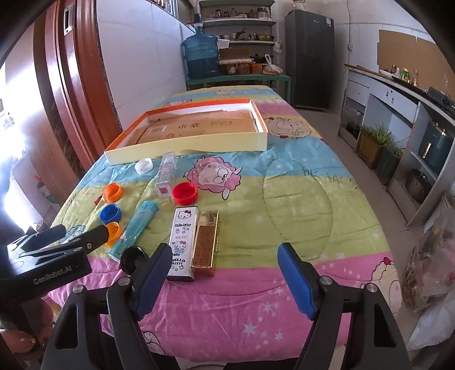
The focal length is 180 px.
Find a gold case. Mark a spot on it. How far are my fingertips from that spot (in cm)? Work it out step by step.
Where the fingertips would meet: at (227, 246), depth ~ 12.9 cm
Gold case: at (205, 242), depth ~ 14.8 cm
Forward = object depth - fingertip depth = 14.8 - 12.9 = 1.9 cm
Right of the fingertips ~ -1.8 cm
Down from the fingertips ~ 0.1 cm
Straight-line distance = sqrt(forward**2 + right**2 + down**2) = sqrt(1.9**2 + (-1.8)**2 + 0.1**2) = 2.6 cm
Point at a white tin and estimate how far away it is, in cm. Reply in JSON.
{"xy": [182, 245], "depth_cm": 15.2}
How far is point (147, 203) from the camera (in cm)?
19.3
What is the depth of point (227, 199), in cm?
20.3
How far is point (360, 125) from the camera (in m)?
1.12
